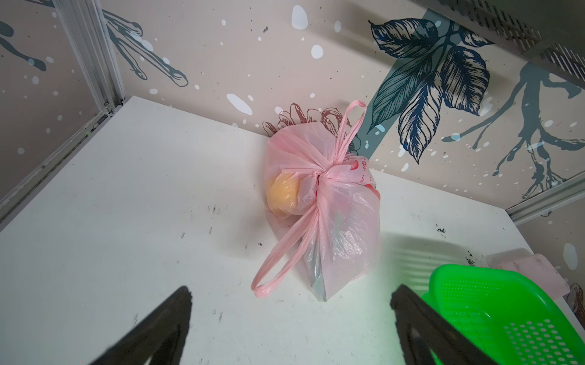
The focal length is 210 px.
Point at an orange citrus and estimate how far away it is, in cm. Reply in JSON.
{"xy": [283, 192], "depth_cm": 35.6}
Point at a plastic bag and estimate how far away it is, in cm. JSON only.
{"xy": [342, 221], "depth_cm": 29.9}
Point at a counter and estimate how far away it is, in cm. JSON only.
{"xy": [126, 221], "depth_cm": 30.8}
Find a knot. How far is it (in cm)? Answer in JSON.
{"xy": [323, 173], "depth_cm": 34.4}
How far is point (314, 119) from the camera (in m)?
0.50
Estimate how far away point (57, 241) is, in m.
0.27
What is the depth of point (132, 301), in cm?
25.9
